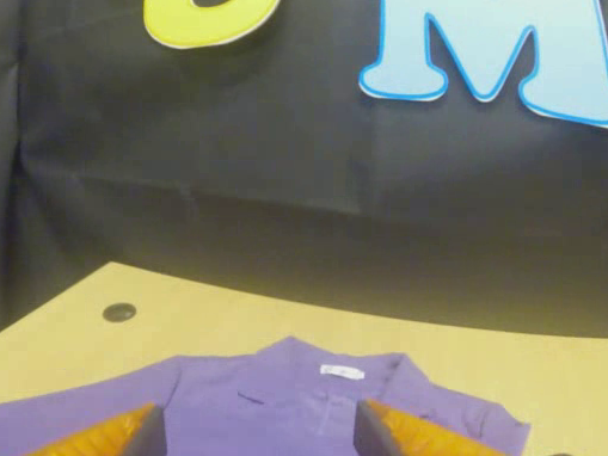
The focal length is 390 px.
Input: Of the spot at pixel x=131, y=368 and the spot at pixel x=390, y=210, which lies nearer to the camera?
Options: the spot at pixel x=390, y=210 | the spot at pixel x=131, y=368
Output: the spot at pixel x=131, y=368
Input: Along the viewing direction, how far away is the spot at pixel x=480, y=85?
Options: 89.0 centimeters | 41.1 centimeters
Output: 41.1 centimeters
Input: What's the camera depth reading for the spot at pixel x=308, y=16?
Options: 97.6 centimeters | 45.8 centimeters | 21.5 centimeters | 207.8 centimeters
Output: 45.8 centimeters
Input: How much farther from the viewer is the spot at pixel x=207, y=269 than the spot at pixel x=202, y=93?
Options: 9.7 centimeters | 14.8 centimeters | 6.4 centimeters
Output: 9.7 centimeters
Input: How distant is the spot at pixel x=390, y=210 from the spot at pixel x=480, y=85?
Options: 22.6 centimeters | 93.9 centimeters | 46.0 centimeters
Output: 22.6 centimeters
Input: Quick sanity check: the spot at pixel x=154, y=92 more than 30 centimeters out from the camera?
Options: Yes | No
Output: Yes
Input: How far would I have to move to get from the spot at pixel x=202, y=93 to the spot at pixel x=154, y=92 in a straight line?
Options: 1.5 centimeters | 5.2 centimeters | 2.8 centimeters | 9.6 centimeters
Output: 9.6 centimeters
